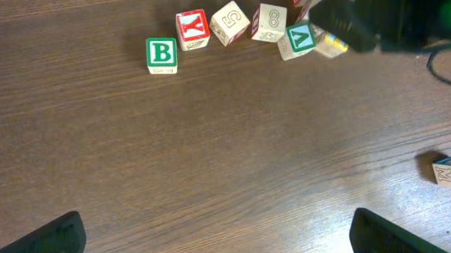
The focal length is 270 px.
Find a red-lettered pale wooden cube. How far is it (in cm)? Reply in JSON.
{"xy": [191, 23], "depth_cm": 28.1}
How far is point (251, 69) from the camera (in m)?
0.321
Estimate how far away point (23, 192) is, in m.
0.279
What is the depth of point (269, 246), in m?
0.317
